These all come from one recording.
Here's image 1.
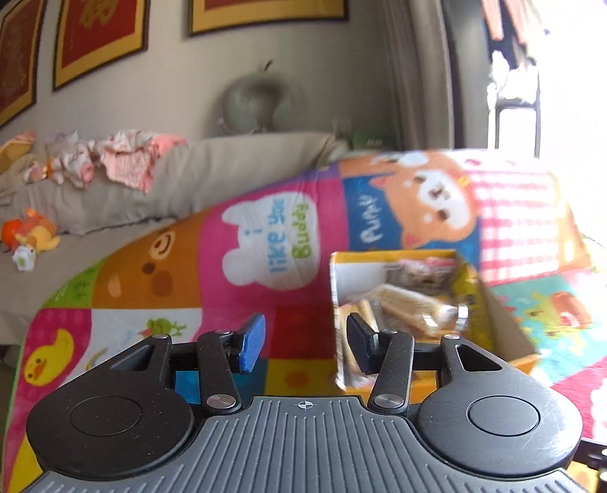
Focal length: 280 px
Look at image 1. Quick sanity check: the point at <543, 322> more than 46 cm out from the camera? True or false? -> false
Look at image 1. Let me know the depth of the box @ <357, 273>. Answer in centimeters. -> 32.2 cm
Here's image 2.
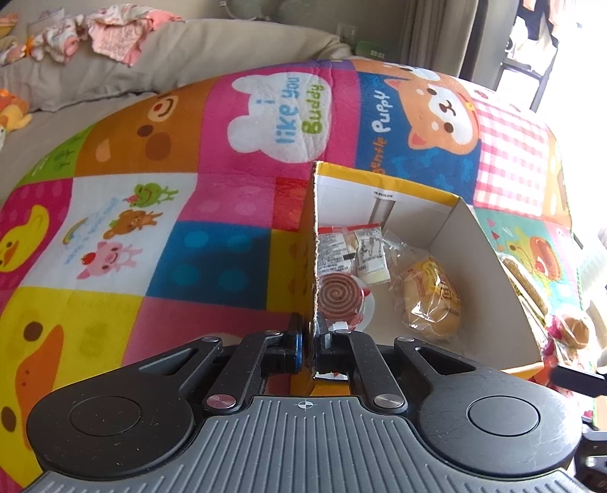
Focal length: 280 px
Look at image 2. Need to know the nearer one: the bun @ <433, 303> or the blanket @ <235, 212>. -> the bun
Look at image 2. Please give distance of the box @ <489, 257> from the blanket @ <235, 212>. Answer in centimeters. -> 24.4 cm
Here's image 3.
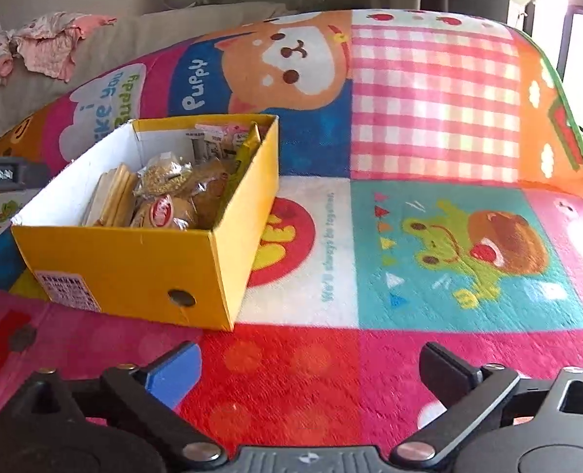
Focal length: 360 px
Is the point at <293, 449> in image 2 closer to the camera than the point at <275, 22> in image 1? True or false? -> true
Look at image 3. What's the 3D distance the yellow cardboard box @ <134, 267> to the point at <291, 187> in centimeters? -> 19.6 cm
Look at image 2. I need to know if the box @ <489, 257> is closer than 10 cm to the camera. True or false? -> false
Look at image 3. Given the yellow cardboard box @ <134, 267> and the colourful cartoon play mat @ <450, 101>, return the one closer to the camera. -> the yellow cardboard box
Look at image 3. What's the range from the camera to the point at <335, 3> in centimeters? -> 85.6 cm
